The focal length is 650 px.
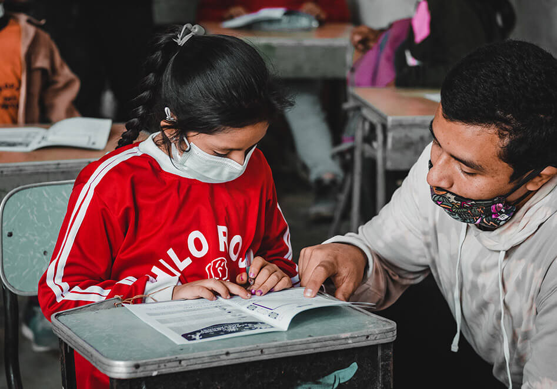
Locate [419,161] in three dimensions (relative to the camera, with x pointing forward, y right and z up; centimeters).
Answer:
(156, 34, 8)

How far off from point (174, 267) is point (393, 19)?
3628 mm

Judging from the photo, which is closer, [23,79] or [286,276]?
[286,276]

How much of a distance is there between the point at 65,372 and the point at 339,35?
3.35m

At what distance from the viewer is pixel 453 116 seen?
3.88ft

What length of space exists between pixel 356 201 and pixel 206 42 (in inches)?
71.6

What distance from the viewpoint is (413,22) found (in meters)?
2.90

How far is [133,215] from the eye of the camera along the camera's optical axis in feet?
4.43

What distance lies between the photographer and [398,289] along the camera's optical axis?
1611 mm

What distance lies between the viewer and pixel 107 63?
3.95 metres

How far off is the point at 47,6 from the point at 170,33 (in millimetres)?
2504

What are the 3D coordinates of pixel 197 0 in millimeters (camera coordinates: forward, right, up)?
(5465, -684, 1637)

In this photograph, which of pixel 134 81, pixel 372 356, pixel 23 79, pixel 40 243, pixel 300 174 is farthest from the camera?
pixel 300 174

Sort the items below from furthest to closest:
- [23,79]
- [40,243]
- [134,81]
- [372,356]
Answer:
[134,81], [23,79], [40,243], [372,356]

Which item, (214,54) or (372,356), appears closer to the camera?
(372,356)

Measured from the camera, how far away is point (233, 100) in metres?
1.33

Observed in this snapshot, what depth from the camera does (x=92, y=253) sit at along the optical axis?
1307 millimetres

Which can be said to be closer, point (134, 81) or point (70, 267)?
point (70, 267)

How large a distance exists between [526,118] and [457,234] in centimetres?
39

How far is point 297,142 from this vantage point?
14.4ft

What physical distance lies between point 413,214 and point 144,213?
632 millimetres

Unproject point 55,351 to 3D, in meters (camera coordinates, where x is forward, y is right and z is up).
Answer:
(2.43, -0.83, -0.59)

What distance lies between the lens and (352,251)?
1479 millimetres
